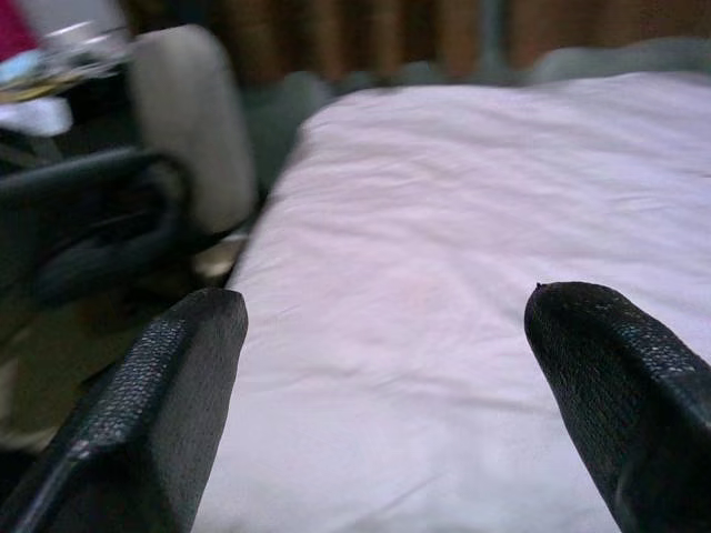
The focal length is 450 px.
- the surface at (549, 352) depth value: 9.3 cm
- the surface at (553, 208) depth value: 59.6 cm
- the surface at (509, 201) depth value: 61.5 cm
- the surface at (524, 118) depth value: 86.0 cm
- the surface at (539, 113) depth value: 86.7 cm
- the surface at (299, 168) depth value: 79.8 cm
